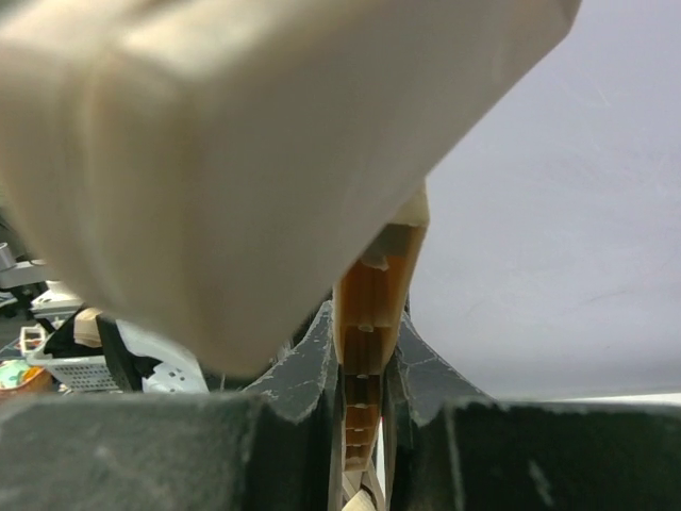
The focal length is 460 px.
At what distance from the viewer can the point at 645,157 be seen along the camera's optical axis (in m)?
0.62

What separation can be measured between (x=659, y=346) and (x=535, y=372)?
205 millimetres

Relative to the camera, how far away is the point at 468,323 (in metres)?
0.76

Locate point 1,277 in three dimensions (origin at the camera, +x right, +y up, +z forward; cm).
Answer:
(-52.5, -3.4, 74.4)

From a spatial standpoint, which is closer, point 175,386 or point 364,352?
point 364,352

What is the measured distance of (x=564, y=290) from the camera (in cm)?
71.4

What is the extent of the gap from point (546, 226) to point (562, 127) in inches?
5.74

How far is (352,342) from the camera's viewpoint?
0.326 feet

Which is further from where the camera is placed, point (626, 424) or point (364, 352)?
point (364, 352)

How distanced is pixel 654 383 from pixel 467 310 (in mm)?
363

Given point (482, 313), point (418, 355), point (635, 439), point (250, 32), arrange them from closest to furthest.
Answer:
1. point (635, 439)
2. point (250, 32)
3. point (418, 355)
4. point (482, 313)

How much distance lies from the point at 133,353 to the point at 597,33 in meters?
0.70

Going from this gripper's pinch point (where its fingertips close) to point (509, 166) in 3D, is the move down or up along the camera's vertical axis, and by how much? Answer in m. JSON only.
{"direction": "up", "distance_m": 0.145}

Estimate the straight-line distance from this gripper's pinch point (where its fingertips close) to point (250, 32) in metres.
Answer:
0.11

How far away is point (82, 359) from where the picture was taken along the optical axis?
0.87 meters

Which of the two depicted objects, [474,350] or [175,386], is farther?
[474,350]

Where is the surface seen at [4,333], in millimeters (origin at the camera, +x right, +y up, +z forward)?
(-2110, -494, 3013)

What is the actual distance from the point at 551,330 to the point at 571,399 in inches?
4.81

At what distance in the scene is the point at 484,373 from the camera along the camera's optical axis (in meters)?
0.80

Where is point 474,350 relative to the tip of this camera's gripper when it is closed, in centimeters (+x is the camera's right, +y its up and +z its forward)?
(22.4, -14.7, 63.1)

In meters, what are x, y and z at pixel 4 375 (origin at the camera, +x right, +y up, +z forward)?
(-1.578, -0.565, 2.253)

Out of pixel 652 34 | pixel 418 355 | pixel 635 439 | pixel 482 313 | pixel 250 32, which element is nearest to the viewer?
pixel 635 439

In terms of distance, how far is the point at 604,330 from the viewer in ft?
2.41

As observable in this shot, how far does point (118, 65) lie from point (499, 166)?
65.9cm

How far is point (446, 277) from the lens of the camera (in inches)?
28.75

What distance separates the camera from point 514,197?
2.179 ft

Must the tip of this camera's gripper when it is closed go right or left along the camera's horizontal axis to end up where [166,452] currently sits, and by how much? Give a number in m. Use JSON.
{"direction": "left", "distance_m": 0.020}
